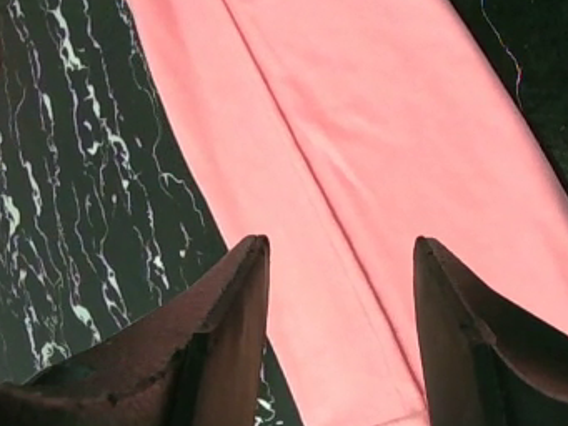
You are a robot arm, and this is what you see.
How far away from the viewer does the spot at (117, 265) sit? 0.561 m
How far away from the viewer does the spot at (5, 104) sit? 0.652 m
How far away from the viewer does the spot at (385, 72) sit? 0.359 m
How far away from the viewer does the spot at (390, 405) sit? 0.389 m
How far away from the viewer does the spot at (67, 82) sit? 0.575 m
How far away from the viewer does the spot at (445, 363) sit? 0.099 m
